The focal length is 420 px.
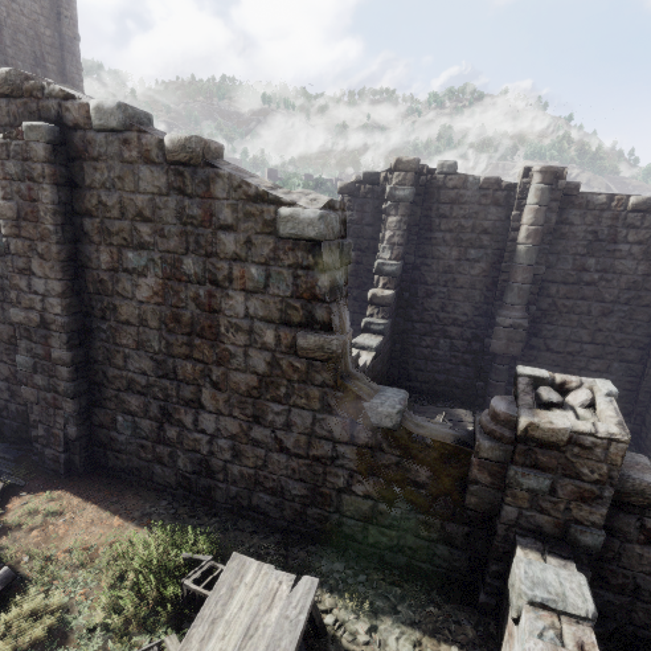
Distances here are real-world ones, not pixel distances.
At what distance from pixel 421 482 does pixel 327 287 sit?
3494 mm

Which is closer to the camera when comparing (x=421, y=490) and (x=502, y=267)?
(x=421, y=490)

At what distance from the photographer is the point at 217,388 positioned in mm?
7748

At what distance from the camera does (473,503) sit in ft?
21.0

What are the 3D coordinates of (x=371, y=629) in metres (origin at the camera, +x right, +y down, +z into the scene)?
(0.68, 4.46, 6.15)

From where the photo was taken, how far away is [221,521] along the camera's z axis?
8.12 metres

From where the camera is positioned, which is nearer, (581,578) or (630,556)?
(581,578)

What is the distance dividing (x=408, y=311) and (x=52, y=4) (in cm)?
2876

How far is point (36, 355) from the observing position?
336 inches

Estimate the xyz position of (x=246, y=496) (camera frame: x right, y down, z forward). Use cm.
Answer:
(-149, 327, 812)

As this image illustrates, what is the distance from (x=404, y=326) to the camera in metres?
15.9

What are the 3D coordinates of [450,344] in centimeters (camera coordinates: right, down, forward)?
(465, 70, 1547)

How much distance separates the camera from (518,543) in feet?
19.0

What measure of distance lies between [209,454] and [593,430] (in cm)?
646

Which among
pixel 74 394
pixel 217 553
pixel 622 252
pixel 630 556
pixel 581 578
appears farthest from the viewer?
pixel 622 252

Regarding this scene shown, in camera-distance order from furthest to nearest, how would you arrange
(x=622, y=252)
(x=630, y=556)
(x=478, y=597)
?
(x=622, y=252)
(x=478, y=597)
(x=630, y=556)

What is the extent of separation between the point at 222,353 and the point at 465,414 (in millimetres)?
8610

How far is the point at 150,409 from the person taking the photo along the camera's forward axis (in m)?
8.42

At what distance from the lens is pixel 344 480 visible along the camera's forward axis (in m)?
7.29

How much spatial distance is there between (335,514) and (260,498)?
150 centimetres

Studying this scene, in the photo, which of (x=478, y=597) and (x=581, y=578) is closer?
(x=581, y=578)

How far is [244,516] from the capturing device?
826 cm

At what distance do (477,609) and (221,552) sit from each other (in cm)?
418
